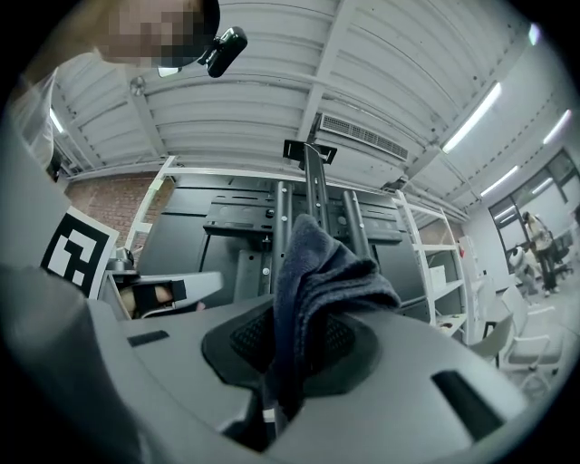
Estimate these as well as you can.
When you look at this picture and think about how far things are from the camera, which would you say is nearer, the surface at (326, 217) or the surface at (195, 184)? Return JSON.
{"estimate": "surface at (326, 217)"}
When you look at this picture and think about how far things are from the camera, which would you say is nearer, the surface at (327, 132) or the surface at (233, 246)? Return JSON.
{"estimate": "surface at (233, 246)"}
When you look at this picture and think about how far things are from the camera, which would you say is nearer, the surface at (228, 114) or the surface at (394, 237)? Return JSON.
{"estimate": "surface at (394, 237)"}
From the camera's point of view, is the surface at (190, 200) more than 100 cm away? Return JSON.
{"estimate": false}
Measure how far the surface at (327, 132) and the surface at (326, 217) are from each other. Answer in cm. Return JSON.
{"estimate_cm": 127}
